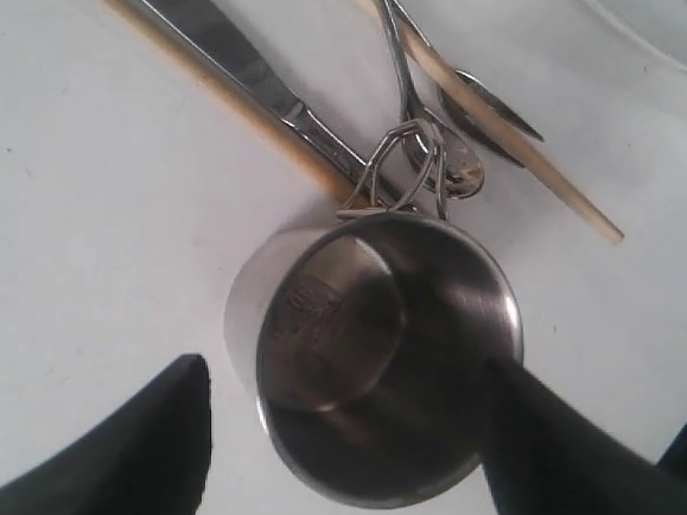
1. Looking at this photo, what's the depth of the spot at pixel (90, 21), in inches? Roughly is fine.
8 inches.
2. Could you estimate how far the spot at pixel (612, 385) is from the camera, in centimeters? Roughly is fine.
29 centimeters.
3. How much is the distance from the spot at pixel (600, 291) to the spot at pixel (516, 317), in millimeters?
125 millimeters.
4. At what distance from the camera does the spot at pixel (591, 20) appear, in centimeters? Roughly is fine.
28 centimeters.
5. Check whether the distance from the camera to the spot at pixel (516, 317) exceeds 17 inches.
Nope.
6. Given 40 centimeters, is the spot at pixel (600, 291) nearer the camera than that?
Yep.
